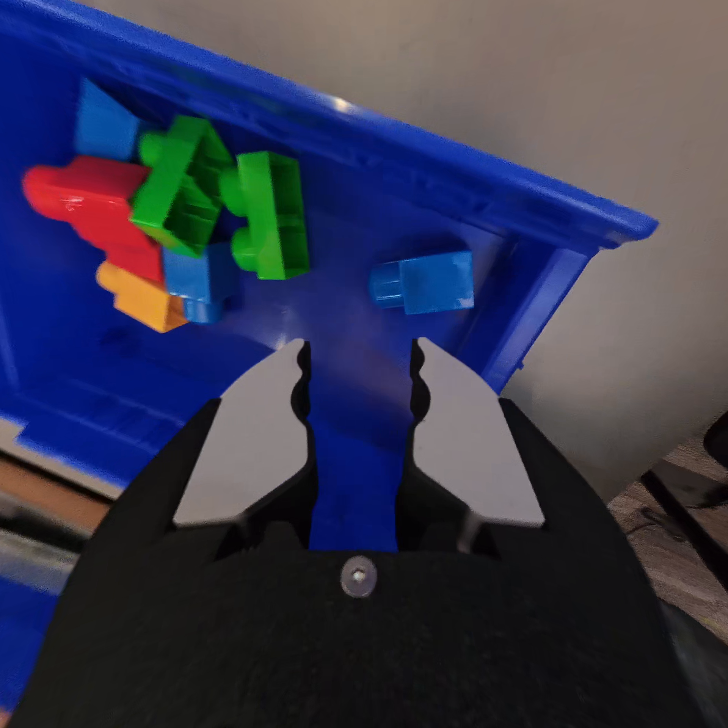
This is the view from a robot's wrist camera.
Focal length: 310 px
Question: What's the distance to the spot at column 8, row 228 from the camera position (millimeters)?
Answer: 167 millimeters

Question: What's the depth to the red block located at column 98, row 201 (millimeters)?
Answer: 151 millimeters

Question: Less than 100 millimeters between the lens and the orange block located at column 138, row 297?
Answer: no

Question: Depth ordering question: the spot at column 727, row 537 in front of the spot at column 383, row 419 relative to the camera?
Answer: no

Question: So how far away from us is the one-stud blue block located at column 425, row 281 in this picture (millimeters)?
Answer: 167 millimeters

